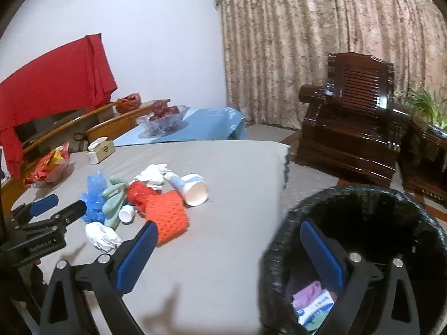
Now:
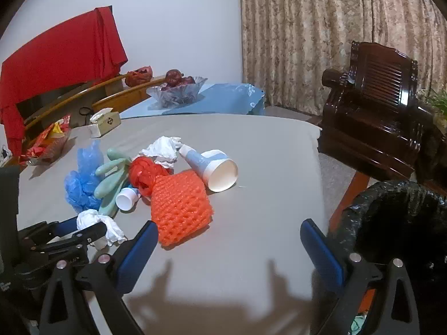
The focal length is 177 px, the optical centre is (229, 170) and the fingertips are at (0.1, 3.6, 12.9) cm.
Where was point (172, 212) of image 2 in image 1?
[159, 219]
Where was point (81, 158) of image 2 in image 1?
[90, 183]
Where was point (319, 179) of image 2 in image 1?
[275, 192]
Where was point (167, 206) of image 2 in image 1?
[156, 215]
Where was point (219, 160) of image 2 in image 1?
[193, 182]
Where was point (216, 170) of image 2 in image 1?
[190, 189]
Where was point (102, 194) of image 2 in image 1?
[108, 210]
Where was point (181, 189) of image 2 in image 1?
[166, 203]
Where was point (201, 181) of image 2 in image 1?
[180, 197]
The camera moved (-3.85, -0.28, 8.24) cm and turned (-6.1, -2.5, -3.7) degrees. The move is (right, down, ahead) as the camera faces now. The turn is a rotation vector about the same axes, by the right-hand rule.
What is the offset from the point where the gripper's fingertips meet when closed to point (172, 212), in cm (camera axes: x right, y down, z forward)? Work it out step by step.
Match in image 1: (159, 219)
Lens distortion: too large to triangulate
Depth by eye ≈ 17.5 cm
Right of the camera ≈ -6.0 cm
Down from the camera ≈ 4.3 cm
From the fingertips = (right, down, depth) - fingertips = (-6.0, 4.3, 17.5) - (0.1, 3.6, 12.9) = (-6.1, 0.7, 4.6) cm
Would the fingertips close on that exact spot? no
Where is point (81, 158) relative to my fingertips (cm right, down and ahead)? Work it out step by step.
Match in image 1: (90, 183)
Lens distortion: too large to triangulate
Depth by eye ≈ 19.1 cm
Right of the camera ≈ -21.6 cm
Down from the camera ≈ -1.7 cm
From the fingertips = (right, down, depth) - fingertips = (-21.6, -1.7, 19.1) - (0.1, 3.6, 12.9) = (-21.7, -5.3, 6.2) cm
Would the fingertips close on that exact spot? no
